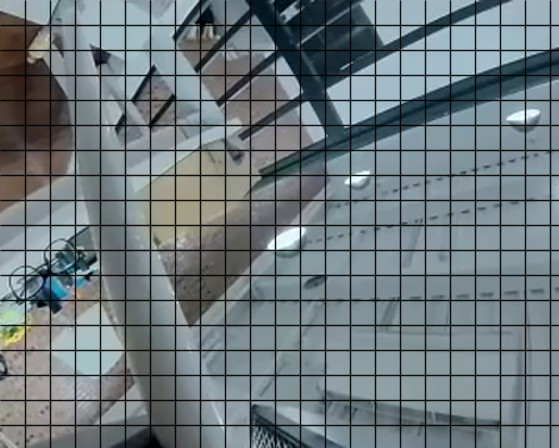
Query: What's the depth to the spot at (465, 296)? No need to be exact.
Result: About 2.6 m.
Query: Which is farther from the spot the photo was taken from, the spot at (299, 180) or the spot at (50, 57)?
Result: The spot at (299, 180).
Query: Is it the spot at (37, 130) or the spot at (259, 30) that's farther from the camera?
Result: The spot at (259, 30).
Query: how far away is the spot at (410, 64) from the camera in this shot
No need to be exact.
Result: About 4.7 m.
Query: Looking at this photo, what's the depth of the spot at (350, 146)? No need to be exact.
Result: About 1.0 m.
